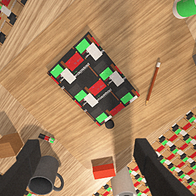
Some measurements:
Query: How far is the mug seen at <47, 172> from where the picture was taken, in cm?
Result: 38.3
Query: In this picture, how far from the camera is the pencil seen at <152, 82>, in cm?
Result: 37.4
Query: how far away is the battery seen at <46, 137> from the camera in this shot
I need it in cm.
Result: 40.3
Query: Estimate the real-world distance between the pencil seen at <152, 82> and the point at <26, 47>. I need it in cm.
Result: 34.8
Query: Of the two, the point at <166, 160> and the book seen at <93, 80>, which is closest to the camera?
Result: book seen at <93, 80>
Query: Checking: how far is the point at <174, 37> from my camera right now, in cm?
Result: 34.8
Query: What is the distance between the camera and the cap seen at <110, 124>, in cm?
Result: 40.2
